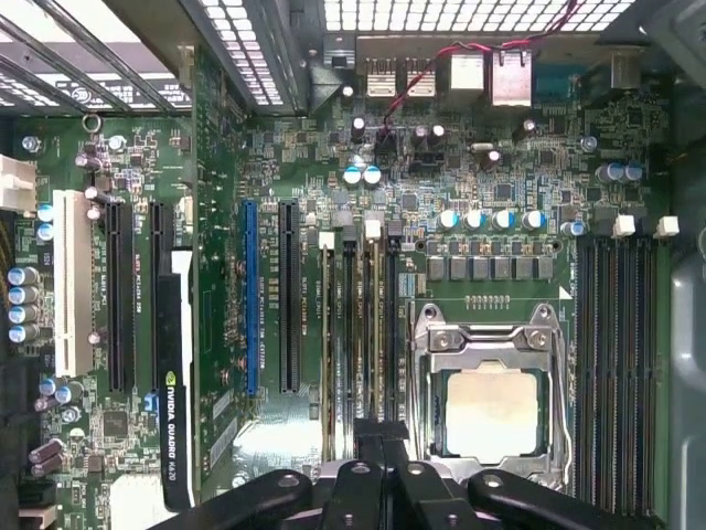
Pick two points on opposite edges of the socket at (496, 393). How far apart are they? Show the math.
Actual span ≈ 7.1 cm
Edges: (417, 393), (564, 393)
Span in the image = 564 - 417 = 147 px
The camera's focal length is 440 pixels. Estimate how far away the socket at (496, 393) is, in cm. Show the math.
Distance from the camera = focal length · actual span / span in the image = 440 · 7.1 / 147 = 21.3 cm
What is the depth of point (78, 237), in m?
0.20
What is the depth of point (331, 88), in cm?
20.7
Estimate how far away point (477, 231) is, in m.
0.21
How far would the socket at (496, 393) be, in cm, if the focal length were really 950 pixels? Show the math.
Distance from the camera = focal length · actual span / span in the image = 950 · 7.1 / 147 = 45.9 cm
